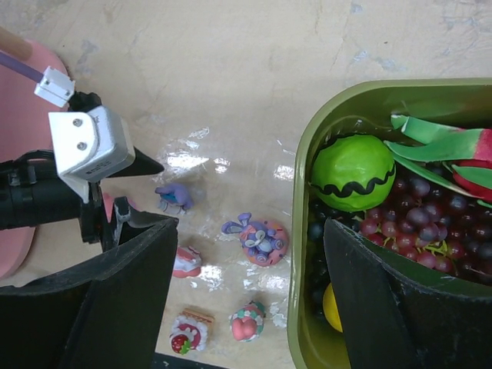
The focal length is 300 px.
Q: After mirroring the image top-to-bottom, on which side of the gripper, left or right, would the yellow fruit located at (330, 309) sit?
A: Right
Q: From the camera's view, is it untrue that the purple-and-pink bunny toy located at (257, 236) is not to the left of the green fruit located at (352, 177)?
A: Yes
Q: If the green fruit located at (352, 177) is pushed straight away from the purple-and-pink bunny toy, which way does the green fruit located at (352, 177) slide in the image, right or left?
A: Right
